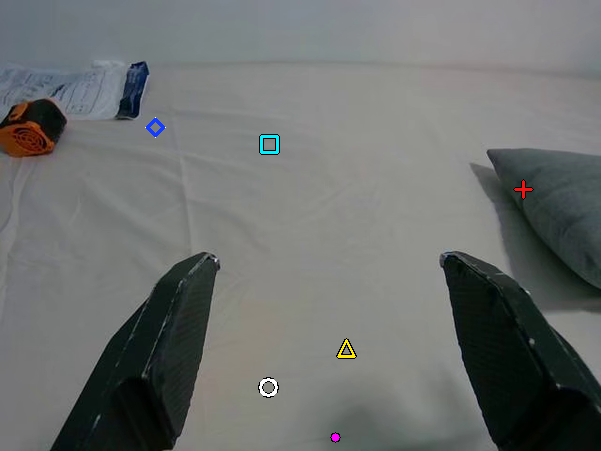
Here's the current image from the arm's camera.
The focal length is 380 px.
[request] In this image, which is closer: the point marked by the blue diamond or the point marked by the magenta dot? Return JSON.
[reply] {"estimate": "point marked by the magenta dot"}
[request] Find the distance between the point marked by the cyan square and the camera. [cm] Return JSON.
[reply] {"estimate_cm": 66.0}
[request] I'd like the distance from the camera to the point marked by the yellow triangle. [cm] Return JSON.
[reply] {"estimate_cm": 40.1}
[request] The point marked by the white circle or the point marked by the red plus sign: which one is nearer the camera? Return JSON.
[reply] {"estimate": "point marked by the white circle"}
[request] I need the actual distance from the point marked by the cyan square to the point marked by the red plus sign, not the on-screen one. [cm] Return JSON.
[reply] {"estimate_cm": 39.2}
